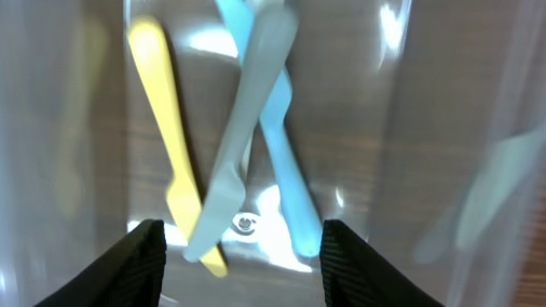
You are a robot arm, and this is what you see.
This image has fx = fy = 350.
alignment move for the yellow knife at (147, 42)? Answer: Left by 0.051 metres; up by 0.024 metres.
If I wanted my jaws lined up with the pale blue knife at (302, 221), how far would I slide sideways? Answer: Right by 0.040 metres.
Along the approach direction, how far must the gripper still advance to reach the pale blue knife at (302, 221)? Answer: About 0.094 metres.
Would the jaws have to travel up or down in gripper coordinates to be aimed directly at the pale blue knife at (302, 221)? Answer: Down.
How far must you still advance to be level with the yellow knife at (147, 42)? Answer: About 0.122 metres.
